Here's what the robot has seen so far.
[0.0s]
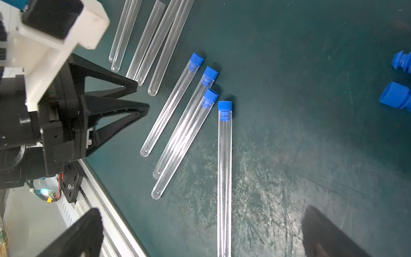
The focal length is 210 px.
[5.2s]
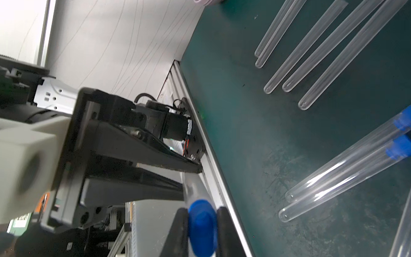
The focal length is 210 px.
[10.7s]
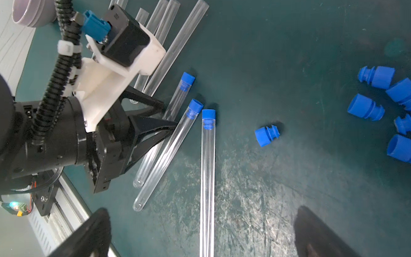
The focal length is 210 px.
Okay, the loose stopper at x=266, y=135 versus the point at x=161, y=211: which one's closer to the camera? the loose stopper at x=266, y=135
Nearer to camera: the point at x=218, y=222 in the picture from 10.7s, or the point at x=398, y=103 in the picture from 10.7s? the point at x=398, y=103 in the picture from 10.7s
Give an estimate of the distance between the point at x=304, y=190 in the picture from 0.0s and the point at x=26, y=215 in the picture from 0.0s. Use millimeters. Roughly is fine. 727 mm
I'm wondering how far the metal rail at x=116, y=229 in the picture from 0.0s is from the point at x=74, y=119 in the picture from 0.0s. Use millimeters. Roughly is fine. 234 mm
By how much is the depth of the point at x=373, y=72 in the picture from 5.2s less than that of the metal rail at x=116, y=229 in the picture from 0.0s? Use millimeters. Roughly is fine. 124 mm
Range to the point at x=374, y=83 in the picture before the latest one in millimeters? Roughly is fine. 223 mm
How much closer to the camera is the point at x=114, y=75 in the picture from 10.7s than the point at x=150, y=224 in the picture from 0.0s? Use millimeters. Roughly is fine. 145 mm
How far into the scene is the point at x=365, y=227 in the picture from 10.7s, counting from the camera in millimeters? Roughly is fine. 176 mm
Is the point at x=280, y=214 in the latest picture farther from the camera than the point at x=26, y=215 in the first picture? no
